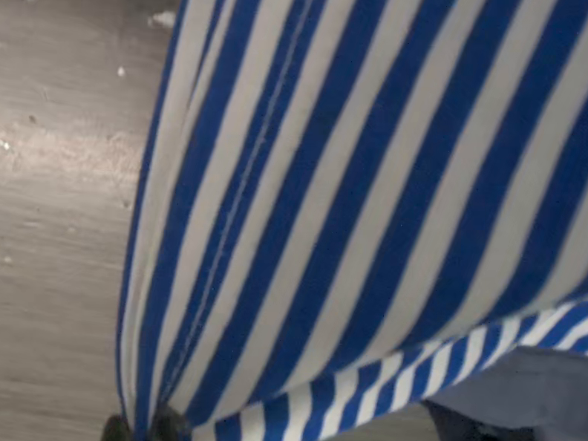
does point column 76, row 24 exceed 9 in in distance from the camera No.
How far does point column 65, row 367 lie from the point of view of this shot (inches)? 8.4
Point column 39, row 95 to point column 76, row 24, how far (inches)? 1.1
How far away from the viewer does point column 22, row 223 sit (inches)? 6.9
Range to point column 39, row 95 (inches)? 6.0
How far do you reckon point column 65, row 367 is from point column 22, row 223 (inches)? 2.8
